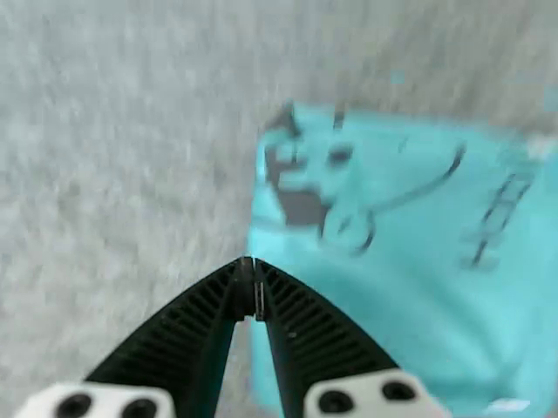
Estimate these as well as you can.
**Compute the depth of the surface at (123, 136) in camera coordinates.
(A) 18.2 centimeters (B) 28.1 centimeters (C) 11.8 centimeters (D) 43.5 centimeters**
A

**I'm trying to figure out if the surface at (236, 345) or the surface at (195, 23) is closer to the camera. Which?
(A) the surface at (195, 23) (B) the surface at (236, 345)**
A

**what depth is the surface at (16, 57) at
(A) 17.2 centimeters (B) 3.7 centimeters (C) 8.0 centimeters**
A

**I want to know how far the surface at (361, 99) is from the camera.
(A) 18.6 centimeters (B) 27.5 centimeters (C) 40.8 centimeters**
A

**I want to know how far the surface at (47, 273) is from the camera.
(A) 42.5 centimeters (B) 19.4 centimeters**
B

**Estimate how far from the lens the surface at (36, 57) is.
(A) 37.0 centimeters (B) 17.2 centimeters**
B

